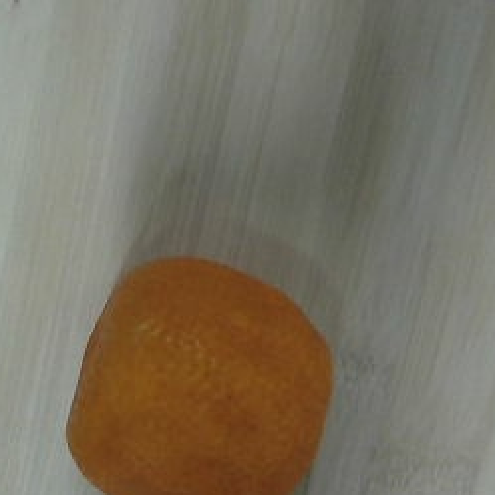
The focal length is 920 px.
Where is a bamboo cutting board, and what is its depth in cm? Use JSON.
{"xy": [98, 98], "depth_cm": 25.2}
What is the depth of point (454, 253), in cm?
26.5
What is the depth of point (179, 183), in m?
0.258
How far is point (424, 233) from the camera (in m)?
0.264
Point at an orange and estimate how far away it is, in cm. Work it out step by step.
Location: (199, 402)
Edge pixels: (83, 360), (322, 428)
Size in the image = sqrt((322 - 83)**2 + (428 - 360)**2) = 248 px
Actual size ~ 6.0 cm
Distance from the camera = focal length * actual size / size in the image = 920 * 6.0 / 248 = 22.3 cm
